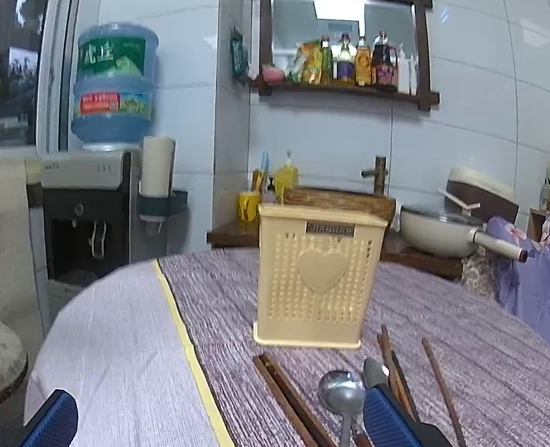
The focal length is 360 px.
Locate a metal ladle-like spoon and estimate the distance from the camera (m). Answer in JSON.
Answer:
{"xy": [341, 423], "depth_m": 0.264}

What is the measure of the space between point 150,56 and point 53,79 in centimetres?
35.9

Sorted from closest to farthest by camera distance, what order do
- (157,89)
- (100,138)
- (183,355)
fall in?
(183,355)
(100,138)
(157,89)

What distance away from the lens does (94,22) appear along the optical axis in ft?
3.59

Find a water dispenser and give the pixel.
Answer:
[89, 212]

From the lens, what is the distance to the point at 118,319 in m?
0.41

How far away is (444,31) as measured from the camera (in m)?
1.26

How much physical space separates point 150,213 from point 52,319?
514mm

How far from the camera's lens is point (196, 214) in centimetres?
114.9

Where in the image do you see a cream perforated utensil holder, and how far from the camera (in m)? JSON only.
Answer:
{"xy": [315, 283], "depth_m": 0.384}

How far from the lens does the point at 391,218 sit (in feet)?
3.65

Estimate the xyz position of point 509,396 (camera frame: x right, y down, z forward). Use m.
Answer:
(0.279, 0.175, 0.305)

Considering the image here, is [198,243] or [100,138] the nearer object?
[100,138]

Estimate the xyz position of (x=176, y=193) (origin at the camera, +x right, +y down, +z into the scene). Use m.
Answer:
(-0.291, -0.096, 1.036)

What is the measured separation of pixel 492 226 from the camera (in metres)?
0.97

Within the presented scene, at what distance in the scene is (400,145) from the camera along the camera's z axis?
4.519 ft

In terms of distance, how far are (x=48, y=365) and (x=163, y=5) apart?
1.23 m

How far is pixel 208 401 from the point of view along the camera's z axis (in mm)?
277

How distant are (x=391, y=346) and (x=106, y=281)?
0.46m

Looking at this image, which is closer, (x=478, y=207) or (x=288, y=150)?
(x=478, y=207)
